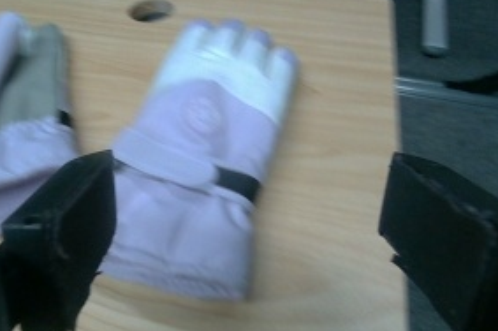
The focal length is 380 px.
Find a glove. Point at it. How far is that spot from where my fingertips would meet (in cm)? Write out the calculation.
Where the fingertips would meet: at (240, 180), depth ≈ 11.2 cm
Glove: at (194, 148), depth ≈ 24.1 cm
Forward = object depth − fingertip depth = 24.1 − 11.2 = 12.9 cm
Right of the fingertips ≈ -1.9 cm
Down from the fingertips ≈ -1.2 cm
Distance = √(forward² + right² + down²) = √(12.9² + (-1.9)² + (-1.2)²) = 13.1 cm
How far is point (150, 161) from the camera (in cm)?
23.3
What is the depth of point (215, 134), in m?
0.250
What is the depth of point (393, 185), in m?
0.092
